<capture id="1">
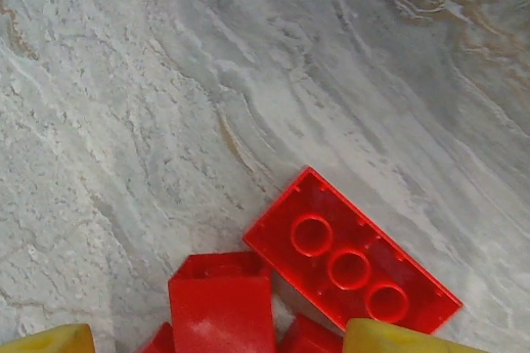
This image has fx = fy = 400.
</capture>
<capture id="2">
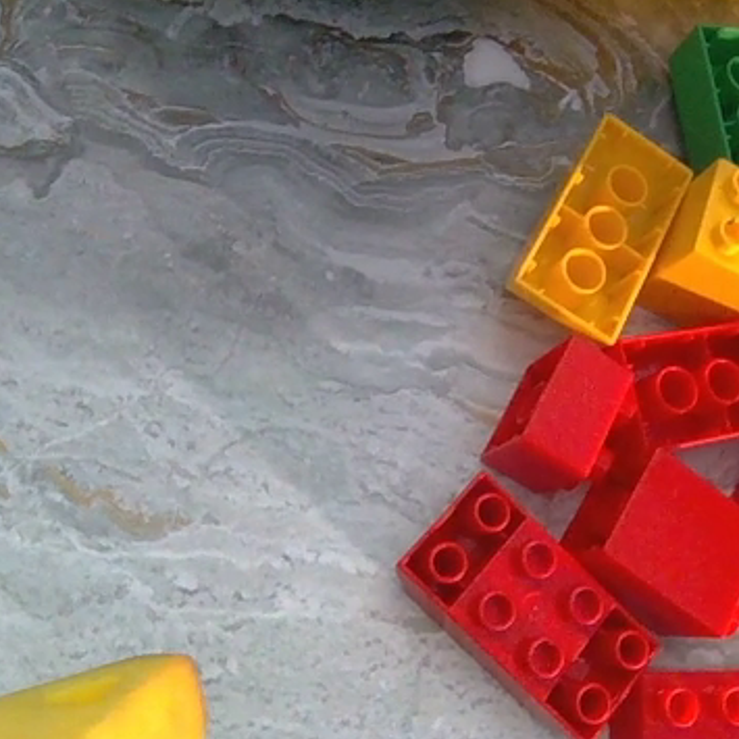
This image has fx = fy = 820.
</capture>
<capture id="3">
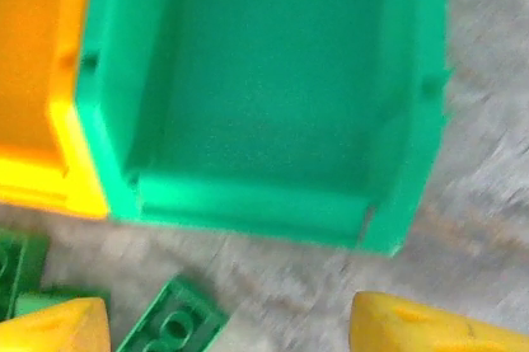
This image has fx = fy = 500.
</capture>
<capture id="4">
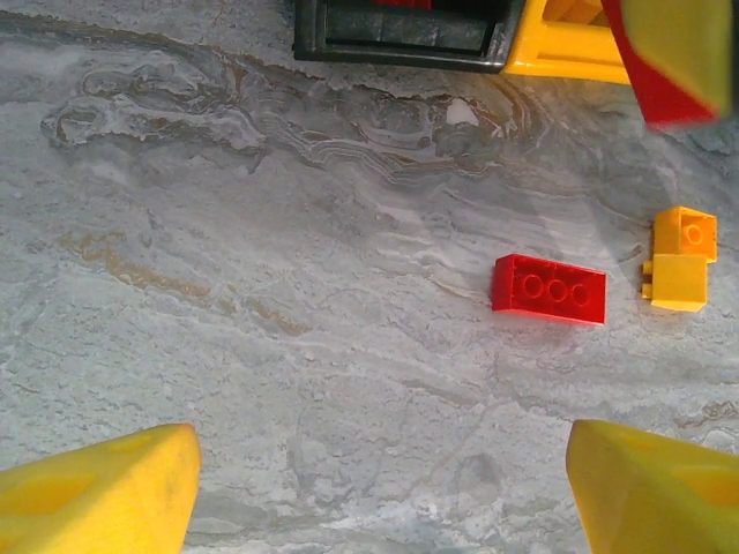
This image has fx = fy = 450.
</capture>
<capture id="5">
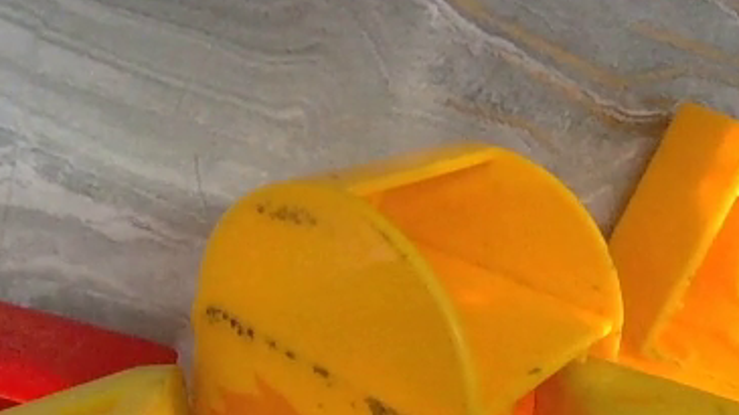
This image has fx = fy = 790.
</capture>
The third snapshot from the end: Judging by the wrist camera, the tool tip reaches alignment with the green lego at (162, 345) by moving down.
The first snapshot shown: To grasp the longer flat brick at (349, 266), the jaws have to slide right.
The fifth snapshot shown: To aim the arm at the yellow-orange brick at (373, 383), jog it 0.1 cm right and 1.5 cm up.
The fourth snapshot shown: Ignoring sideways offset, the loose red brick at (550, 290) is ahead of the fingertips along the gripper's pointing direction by 16.3 cm.
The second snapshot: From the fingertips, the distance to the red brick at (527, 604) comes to 10.4 cm.
